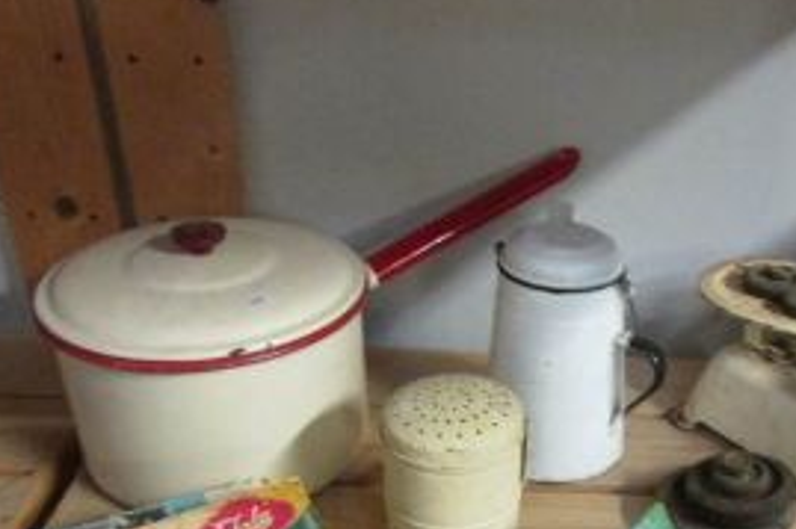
Depth comparison between the cream enamel saucepan at [229, 344] and the point at [306, 134]: which is farther? Reply in plain English.
The point at [306, 134] is more distant.
Give the depth of the white enamel jug at [569, 344] relative to the camera. (Unit: cm) Reply in plain English.
About 91 cm from the camera.
Judge whether the point at [554, 119] lies more than 200 cm away from the camera. (Y/N)
N
What depth would a depth sensor at the camera report for the point at [421, 299]? (Unit: cm) Reply in plain English.
113 cm.
Need depth of the point at [753, 22] from the camera. (Unit: cm) Reply in plain English.
The point at [753, 22] sits about 101 cm away.
